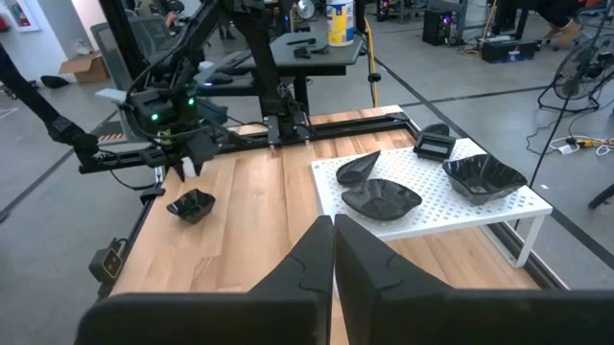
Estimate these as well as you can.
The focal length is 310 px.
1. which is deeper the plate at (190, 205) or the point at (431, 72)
The point at (431, 72).
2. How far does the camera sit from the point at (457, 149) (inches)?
23.1in.
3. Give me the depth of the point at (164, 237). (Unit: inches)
25.9in.
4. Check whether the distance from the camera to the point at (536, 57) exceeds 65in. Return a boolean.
True
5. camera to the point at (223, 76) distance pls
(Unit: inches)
52.0in.
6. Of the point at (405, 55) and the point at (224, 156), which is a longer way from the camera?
The point at (405, 55).
